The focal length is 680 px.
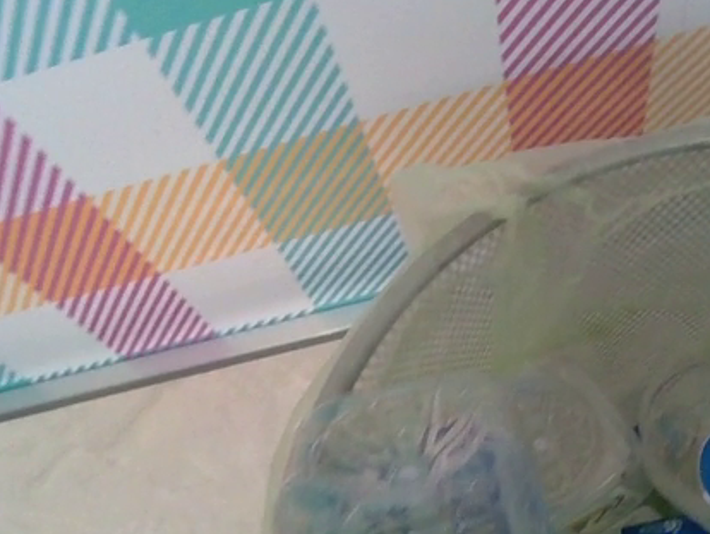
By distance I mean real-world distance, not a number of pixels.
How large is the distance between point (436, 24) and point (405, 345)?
0.218m

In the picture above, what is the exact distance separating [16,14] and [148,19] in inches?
2.23

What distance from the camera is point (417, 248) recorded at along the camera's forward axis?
0.204 m

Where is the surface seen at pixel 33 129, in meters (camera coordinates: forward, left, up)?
(0.386, 0.171, 0.073)

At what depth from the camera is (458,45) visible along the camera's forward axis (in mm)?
370

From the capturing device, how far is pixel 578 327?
25.7 centimetres

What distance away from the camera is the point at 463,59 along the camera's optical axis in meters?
0.377

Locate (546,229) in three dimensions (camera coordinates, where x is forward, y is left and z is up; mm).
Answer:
(212, -61, 12)

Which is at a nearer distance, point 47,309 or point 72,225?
point 72,225

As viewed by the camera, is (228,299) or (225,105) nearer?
(225,105)

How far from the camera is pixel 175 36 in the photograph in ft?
1.144

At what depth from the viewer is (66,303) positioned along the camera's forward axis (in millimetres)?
520

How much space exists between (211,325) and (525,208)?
40.4 cm

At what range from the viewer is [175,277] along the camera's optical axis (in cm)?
50.8

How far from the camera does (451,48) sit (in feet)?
1.218

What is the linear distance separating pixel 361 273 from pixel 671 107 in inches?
9.80

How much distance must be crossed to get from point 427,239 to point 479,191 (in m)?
0.021

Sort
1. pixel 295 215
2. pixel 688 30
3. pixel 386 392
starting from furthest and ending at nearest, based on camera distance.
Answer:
pixel 295 215 > pixel 688 30 > pixel 386 392

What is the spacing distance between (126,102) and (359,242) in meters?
0.187

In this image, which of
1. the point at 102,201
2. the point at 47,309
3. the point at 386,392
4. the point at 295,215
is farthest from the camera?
the point at 47,309

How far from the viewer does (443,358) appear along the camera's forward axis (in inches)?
8.53

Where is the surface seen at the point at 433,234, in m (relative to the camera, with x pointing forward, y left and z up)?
(0.201, -0.024, 0.010)

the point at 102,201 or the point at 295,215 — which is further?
the point at 295,215
